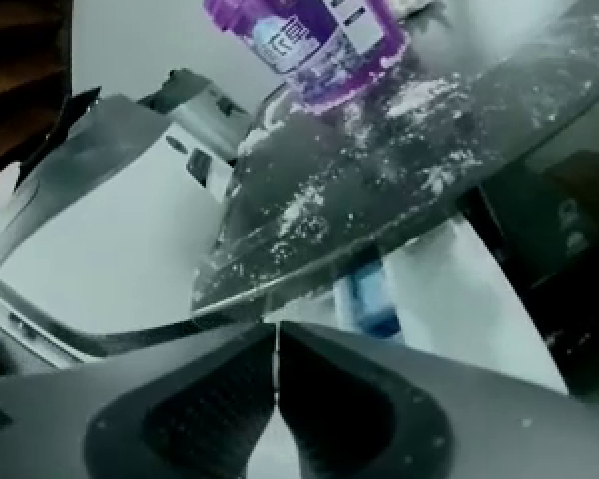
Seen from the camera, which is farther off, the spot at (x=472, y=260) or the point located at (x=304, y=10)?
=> The more distant is the point located at (x=304, y=10).
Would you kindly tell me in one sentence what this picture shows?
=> It shows a tilted view over a gripper's dark jaws toward a purple labelled container on a dark surface strewn with white powder or residue.
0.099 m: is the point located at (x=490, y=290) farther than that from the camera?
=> yes
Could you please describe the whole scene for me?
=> A purple container with a label stands on a dark, glossy surface that is scattered with white powder or residue. Pale, curved panels and a bluish patch can be seen around and below that surface, and the image is tilted and somewhat blurry. The dark jaws of a gripper reach in from the bottom of the view.
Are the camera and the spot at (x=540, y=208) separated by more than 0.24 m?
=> no
